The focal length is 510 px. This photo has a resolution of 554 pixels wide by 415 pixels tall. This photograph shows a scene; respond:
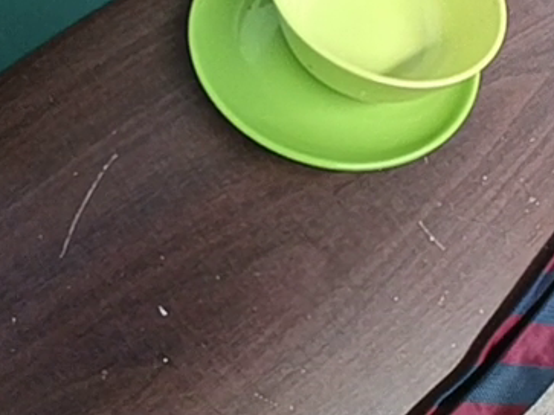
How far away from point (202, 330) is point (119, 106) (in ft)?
0.38

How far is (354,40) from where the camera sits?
0.25 meters

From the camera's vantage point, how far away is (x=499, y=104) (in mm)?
264

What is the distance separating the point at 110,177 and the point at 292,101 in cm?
9.4

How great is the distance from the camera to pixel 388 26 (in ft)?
0.83

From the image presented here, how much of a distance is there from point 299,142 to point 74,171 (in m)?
0.11

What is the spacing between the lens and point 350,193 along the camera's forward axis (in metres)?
0.24

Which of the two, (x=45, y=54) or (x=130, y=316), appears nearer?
(x=130, y=316)

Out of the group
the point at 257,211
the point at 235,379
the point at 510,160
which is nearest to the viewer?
the point at 235,379

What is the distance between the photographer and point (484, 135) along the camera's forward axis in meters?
0.26

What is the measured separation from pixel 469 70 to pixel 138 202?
15.8cm

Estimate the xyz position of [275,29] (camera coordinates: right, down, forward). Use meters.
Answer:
(-0.001, -0.092, 0.255)

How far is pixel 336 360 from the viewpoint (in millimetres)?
221

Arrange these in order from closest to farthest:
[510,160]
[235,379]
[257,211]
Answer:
1. [235,379]
2. [257,211]
3. [510,160]

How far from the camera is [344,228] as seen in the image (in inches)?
9.35

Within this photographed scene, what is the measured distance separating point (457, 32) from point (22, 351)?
0.854 ft

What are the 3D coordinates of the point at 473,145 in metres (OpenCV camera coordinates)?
(0.103, -0.033, 0.256)

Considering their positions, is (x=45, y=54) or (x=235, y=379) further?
(x=45, y=54)

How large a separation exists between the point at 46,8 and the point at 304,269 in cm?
17.6

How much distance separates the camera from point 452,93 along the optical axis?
24.7cm

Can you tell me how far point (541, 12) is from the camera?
28.8 cm

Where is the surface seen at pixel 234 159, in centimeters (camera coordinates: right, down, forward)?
(-2.0, -2.3, 24.1)

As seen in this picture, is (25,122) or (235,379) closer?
(235,379)
